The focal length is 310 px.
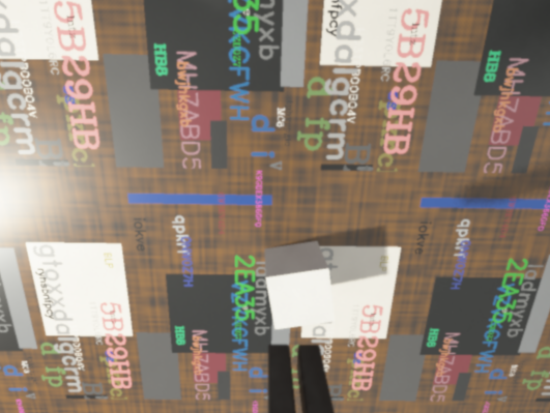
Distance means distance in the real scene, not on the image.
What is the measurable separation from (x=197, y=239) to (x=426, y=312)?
16.8 cm

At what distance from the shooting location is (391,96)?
7.05 inches

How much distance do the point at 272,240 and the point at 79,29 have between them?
0.162 meters

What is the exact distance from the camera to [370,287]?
0.219m

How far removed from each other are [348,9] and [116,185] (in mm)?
166

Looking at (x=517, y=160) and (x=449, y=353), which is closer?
(x=517, y=160)

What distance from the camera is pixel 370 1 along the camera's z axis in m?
0.163

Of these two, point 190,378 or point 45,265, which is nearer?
point 45,265

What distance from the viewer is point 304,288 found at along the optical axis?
0.176 metres

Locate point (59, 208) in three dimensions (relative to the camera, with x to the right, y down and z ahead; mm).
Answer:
(-136, 1, 189)

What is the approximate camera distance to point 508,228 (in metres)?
0.210

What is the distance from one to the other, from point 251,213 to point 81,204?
10.6 cm

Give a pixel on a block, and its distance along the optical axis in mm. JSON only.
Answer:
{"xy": [298, 285], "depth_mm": 175}

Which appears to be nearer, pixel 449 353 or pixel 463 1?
pixel 463 1

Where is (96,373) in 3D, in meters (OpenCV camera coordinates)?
(-0.135, 0.125, 0.231)

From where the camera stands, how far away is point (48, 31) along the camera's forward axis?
0.516 feet

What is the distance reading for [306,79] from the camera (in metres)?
0.173

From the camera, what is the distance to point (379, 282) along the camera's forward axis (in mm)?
219
